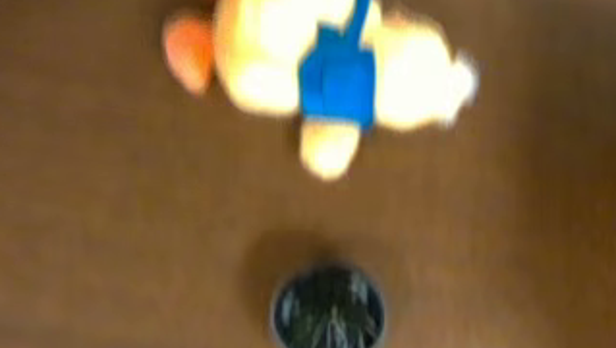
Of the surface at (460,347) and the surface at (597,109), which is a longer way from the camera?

The surface at (597,109).

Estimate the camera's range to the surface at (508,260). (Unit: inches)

12.5 inches.

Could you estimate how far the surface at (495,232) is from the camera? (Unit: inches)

12.7 inches.

